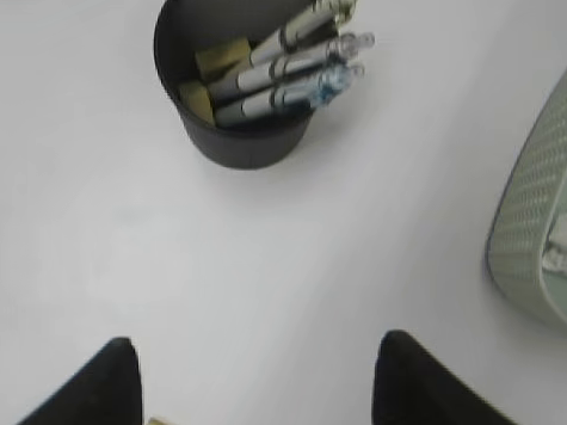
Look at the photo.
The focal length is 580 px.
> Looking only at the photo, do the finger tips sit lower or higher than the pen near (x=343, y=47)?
Lower.
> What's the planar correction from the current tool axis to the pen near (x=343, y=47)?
Right 1.4 inches / up 2.0 inches.
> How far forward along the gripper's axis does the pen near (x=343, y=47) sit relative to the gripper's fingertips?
6.1 inches.
